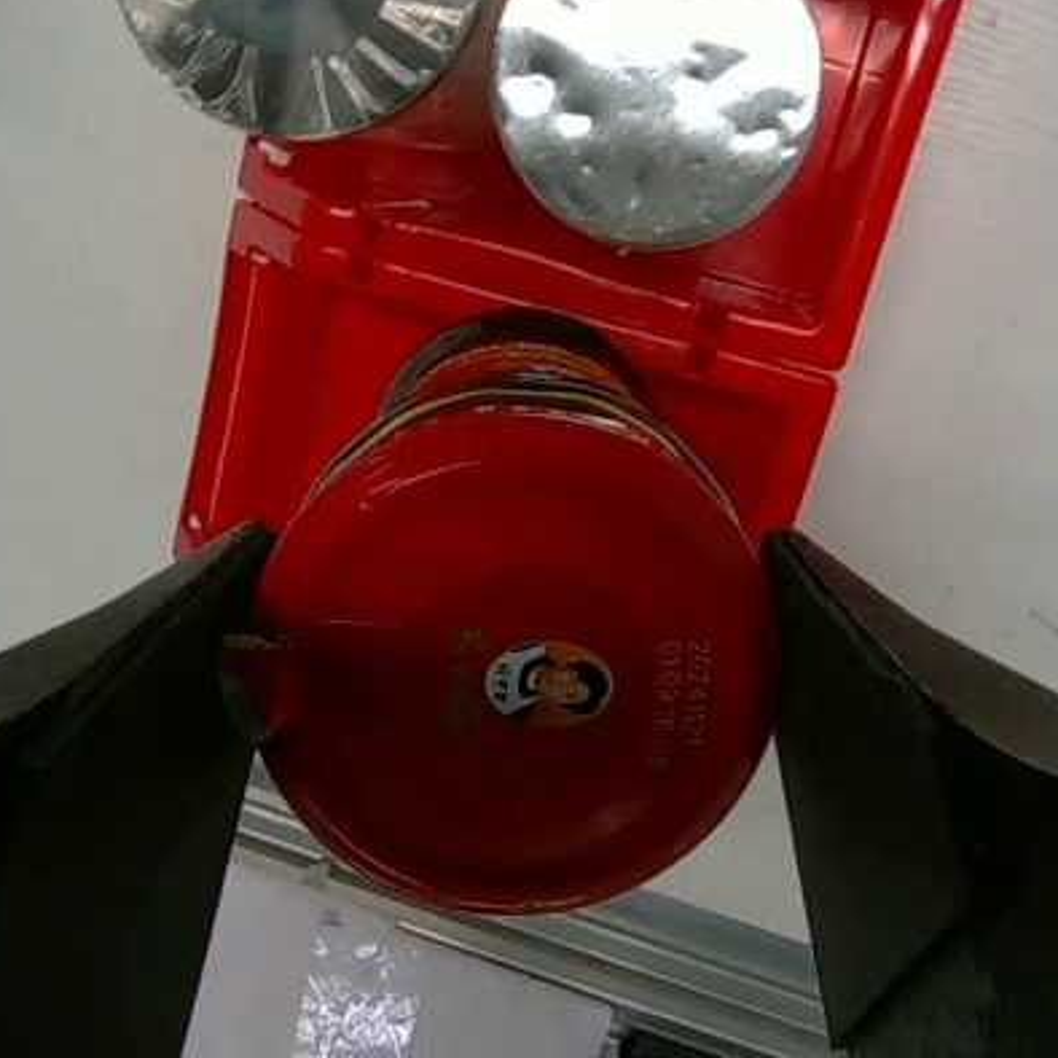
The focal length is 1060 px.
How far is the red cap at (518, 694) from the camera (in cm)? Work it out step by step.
Physical size ≈ 6.2 cm
Endpoints: (513, 406), (523, 911)
Apparent size = √((523 − 513)² + (911 − 406)²) = 505 px
Distance from the camera = focal length × physical size ÷ apparent size = 1060 × 6.2 ÷ 505 = 13.0 cm
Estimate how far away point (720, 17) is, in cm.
17.6
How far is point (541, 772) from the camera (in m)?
0.123
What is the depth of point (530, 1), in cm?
17.8
